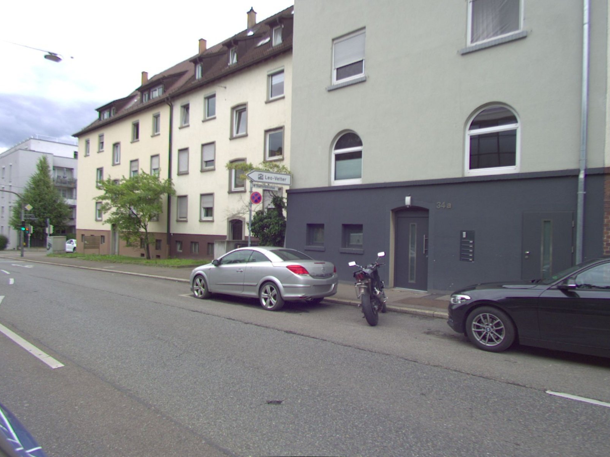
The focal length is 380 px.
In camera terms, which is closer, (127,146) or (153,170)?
(153,170)

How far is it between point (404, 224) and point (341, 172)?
9.50 ft

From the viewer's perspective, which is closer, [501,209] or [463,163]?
[501,209]

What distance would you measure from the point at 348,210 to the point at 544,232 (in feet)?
17.5

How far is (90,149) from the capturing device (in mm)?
34534

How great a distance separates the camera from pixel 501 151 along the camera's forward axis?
13.6 metres

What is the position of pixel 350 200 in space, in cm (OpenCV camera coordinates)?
(144, -86, 1195)

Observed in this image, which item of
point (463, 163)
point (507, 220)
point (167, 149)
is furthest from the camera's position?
point (167, 149)

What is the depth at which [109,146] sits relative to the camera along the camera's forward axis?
1251 inches

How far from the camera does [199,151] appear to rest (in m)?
22.9

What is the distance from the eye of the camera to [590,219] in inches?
312

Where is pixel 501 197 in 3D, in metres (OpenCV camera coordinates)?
(4.68, -0.71, 9.06)

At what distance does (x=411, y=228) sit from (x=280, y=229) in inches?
204

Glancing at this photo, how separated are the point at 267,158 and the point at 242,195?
100 inches

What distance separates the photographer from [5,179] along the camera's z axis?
5525 centimetres

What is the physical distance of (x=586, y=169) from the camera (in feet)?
26.2

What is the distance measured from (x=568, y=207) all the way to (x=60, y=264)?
92.0 ft

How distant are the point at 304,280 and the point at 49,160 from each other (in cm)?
5651

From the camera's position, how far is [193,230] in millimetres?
23205

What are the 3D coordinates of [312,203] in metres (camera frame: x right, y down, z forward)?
(0.26, -0.82, 12.94)

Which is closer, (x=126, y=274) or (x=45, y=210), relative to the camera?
(x=126, y=274)

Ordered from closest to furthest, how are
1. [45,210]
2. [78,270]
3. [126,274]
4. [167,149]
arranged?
[126,274] < [78,270] < [167,149] < [45,210]

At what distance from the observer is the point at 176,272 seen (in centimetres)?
1747
